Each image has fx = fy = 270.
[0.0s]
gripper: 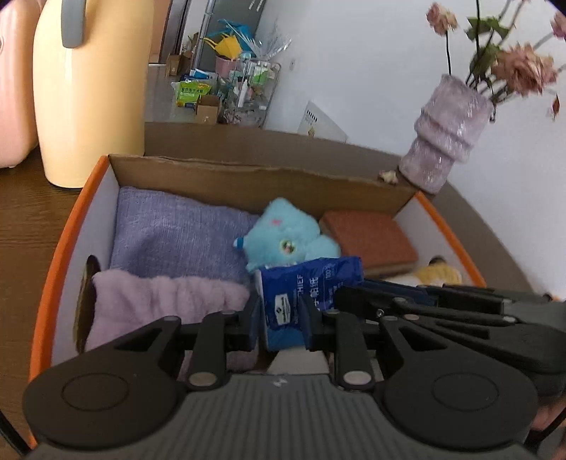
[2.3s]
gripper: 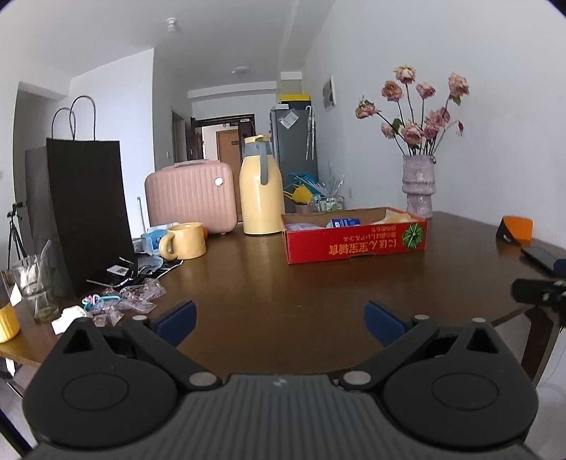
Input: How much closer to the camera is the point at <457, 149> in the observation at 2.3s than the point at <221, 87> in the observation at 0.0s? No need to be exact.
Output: 115 centimeters
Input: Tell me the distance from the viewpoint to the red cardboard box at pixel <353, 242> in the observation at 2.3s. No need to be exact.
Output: 55 centimeters
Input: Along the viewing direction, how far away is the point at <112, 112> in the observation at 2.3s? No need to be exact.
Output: 249 centimeters
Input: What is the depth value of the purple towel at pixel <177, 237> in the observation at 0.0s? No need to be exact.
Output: 17 centimeters
